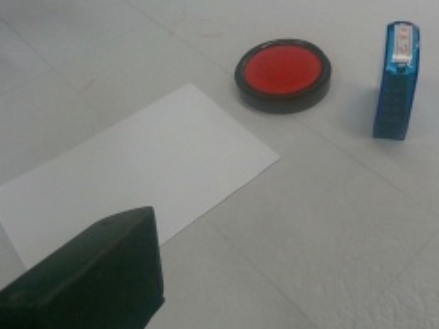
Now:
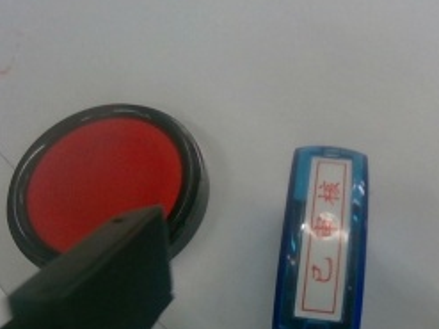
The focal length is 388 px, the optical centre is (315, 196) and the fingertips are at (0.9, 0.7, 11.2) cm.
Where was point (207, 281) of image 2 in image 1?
[333, 114]
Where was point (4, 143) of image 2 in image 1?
[222, 63]
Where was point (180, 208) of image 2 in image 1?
[319, 80]
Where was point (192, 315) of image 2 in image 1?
[327, 125]
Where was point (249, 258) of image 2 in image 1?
[354, 106]
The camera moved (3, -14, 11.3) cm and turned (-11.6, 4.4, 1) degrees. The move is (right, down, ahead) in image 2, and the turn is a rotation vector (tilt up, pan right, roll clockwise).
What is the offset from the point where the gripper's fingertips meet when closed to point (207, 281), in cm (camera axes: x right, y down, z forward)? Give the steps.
In image 1: (333, 114)
Lens distortion: small
Without the rotation = (333, 114) rotated by (11.6, -4.4, -1) degrees = (301, 27)
Shift in y = 27 - 281 = -254 px
Pixels from centre = 27 - 196 = -169 px
Depth = (focal length * move down - pixels from centre * move ahead) / shift = (388 * (-14) - (-169) * 11.3) / (-254) = (-5432 - (-1909.7)) / (-254) = -3522.3 / (-254) = 13.9 cm
Right of the camera = (x - centre x) * depth / focal length = (207 - 315) * 13.9 / 388 = -3.9 cm
Down from the camera = (y - centre y) * depth / focal length = (281 - 196) * 13.9 / 388 = 3.0 cm
Offset = (right, down, depth) - fingertips = (-3.9, 3.0, 13.9) - (0.9, 0.7, 11.2) = (-4.8, 2.3, 2.7) cm
If I closed now, would that point be between the fingertips? no
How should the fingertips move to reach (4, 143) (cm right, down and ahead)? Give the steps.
In image 1: (222, 63)
Lens distortion: small
Without the rotation = (222, 63) rotated by (11.6, -4.4, -1) degrees = (175, -35)
Shift in y = -35 - 143 = -178 px
Pixels from centre = -35 - 196 = -231 px
Depth = (focal length * move down - pixels from centre * move ahead) / shift = (388 * (-14) - (-231) * 11.3) / (-178) = (-5432 - (-2610.3)) / (-178) = -2821.7 / (-178) = 15.9 cm
Right of the camera = (x - centre x) * depth / focal length = (4 - 315) * 15.9 / 388 = -12.7 cm
Down from the camera = (y - centre y) * depth / focal length = (143 - 196) * 15.9 / 388 = -2.2 cm
Offset = (right, down, depth) - fingertips = (-12.7, -2.2, 15.9) - (0.9, 0.7, 11.2) = (-13.6, -2.9, 4.7) cm
If I closed now, would that point be between the fingertips? no
